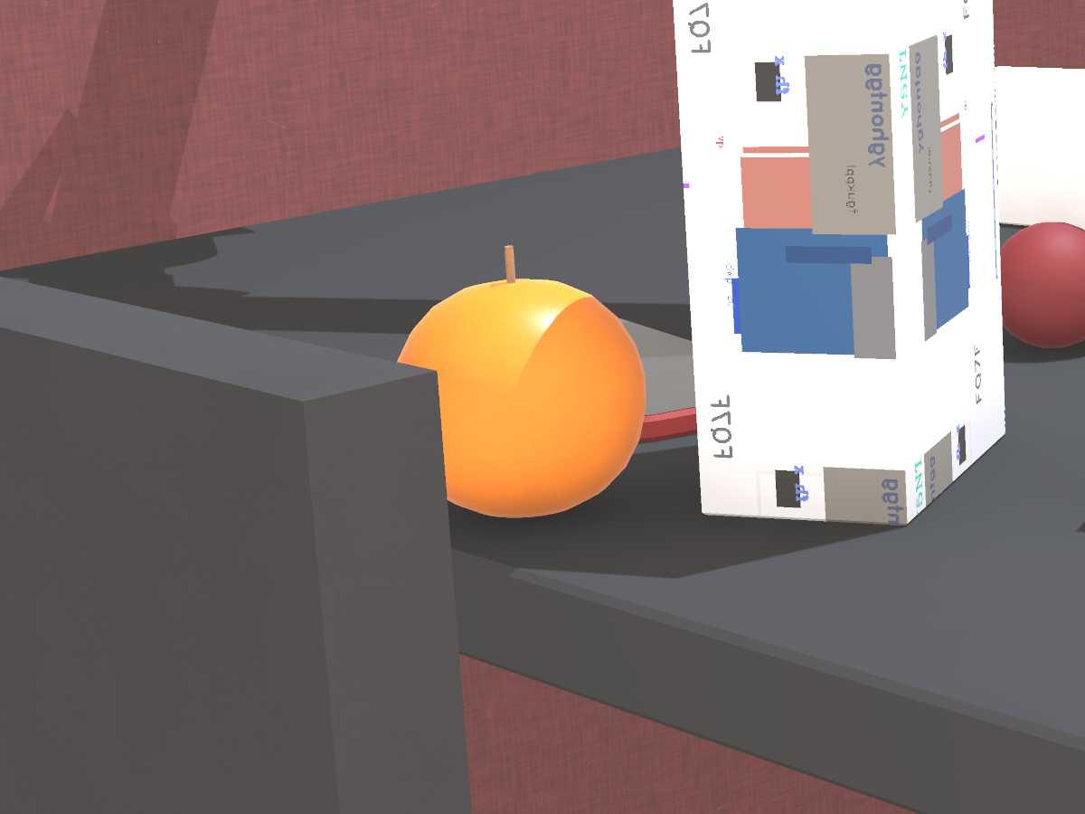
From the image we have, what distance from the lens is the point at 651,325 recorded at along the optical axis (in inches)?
39.77

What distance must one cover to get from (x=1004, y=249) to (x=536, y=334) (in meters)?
0.247

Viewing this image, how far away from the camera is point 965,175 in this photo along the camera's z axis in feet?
2.511

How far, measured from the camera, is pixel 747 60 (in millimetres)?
714

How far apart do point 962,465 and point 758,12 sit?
0.149 m

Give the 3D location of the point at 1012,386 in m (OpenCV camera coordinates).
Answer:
(0.151, -0.007, 0.875)

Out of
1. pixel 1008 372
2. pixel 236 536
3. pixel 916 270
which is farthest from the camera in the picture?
pixel 1008 372

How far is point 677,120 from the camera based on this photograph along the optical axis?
1541mm

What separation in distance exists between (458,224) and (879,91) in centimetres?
57.9

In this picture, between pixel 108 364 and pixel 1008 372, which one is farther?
pixel 1008 372

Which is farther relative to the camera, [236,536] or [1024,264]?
[1024,264]

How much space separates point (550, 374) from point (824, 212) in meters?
0.084

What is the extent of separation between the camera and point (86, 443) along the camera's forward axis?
1.222 feet

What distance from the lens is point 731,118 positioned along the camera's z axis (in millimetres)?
720

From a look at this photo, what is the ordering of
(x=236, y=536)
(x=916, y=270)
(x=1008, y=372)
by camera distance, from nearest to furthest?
(x=236, y=536)
(x=916, y=270)
(x=1008, y=372)

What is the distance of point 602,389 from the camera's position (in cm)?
73.4

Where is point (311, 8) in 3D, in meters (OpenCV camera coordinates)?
(-0.117, -0.202, 1.378)

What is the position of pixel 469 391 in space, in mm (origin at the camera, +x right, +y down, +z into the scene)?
(-19, -4, 729)

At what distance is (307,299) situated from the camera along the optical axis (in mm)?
1107

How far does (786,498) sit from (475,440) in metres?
0.086

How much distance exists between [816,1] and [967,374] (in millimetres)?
129

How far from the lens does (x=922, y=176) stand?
72.8cm

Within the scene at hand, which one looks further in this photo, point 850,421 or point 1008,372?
point 1008,372
